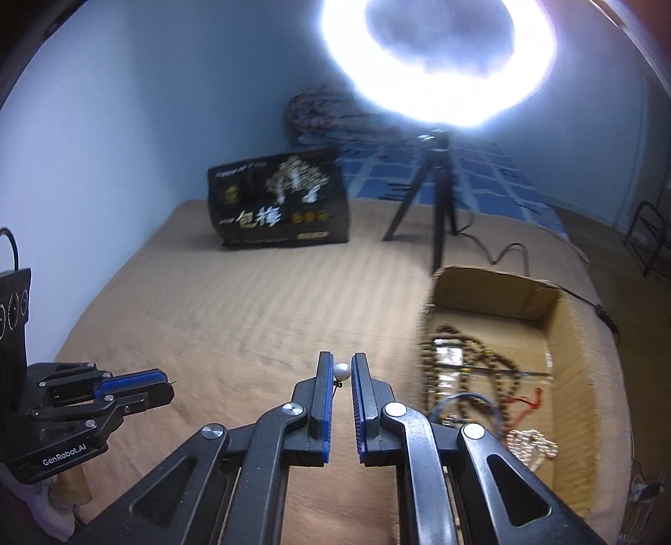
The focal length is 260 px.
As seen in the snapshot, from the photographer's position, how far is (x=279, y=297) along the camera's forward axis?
0.344m

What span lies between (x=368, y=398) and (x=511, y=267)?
0.375 meters

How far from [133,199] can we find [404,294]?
651 mm

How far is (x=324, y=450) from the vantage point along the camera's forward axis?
67 millimetres

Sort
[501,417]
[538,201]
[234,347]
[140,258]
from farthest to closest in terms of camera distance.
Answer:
[538,201], [140,258], [234,347], [501,417]

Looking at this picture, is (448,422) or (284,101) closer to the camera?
(448,422)

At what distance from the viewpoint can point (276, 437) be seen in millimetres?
66

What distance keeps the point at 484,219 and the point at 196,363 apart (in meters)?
0.553

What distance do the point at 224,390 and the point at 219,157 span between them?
766mm

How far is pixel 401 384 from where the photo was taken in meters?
0.239

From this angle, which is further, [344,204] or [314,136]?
[314,136]

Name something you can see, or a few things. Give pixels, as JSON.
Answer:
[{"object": "open cardboard box", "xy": [575, 335]}]

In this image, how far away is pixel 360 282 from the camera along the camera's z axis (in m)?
0.350

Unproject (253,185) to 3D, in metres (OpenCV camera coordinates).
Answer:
(-0.137, -0.170, 0.377)

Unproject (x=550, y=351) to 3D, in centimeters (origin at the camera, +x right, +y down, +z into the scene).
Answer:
(24.8, 7.1, 21.9)

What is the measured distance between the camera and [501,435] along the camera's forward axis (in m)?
0.174

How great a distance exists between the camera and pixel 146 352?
0.944 ft

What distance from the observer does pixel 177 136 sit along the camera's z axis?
1.715ft
